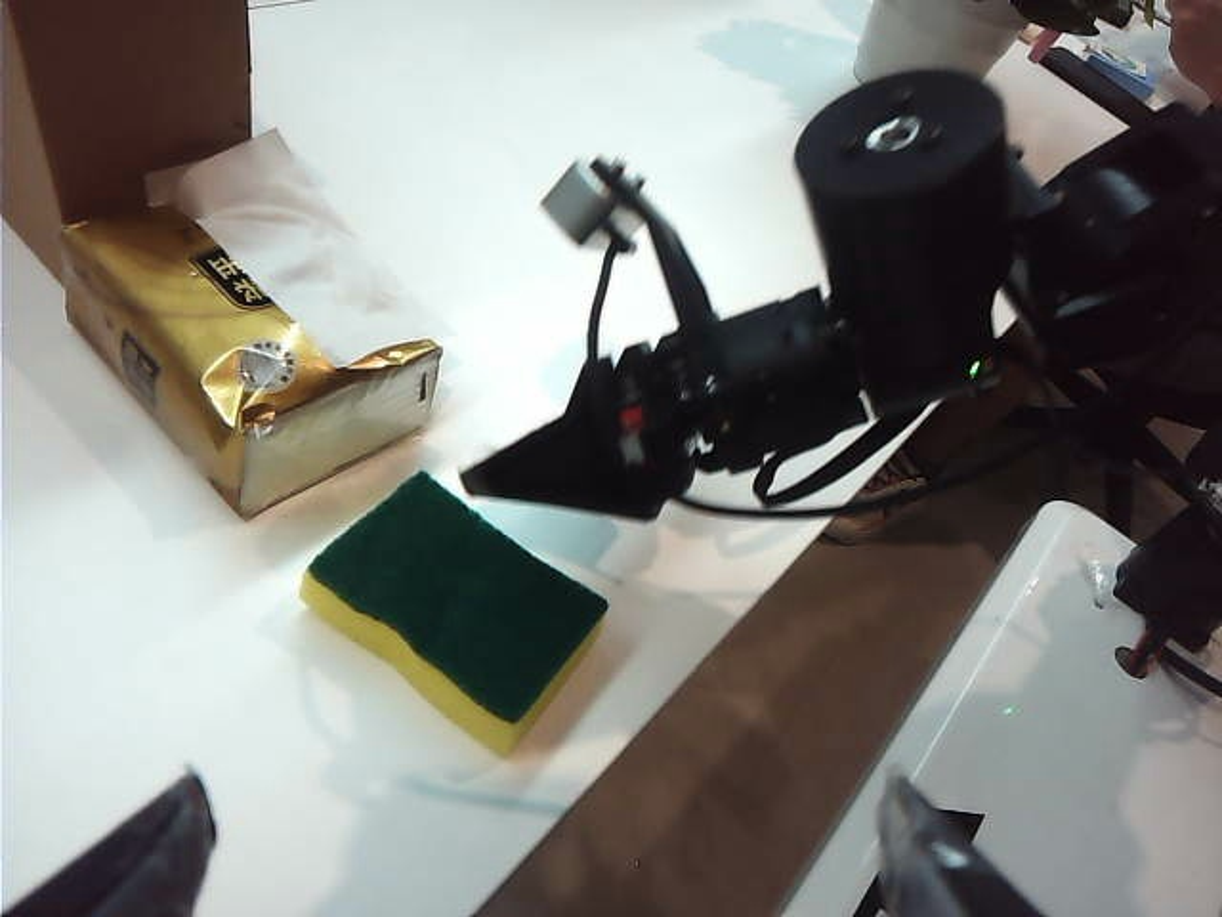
Query: I need the width of the sponge.
Result: About 68 mm
Query: Can you estimate how long the sponge is?
Result: About 104 mm
